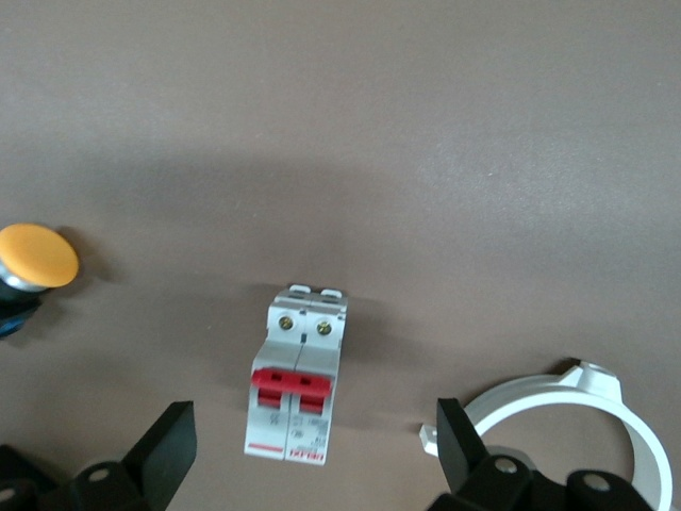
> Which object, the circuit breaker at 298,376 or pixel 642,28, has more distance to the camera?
Pixel 642,28, I'd say.
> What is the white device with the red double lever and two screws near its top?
A circuit breaker.
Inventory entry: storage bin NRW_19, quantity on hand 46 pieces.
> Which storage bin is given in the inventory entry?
The storage bin is NRW_19.
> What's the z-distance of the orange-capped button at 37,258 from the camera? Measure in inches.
Close to 8.4 in.
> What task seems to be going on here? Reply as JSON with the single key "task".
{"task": "picking up or sorting parts on a flat surface with a gripper"}
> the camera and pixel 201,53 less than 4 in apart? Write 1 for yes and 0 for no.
0
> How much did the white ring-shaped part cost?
The photo doesn't show what the white ring-shaped part cost, so I can't tell.
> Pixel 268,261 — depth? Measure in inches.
It's 8.8 in away.
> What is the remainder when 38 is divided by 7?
The remainder is 3, because 7 times 5 is 35.
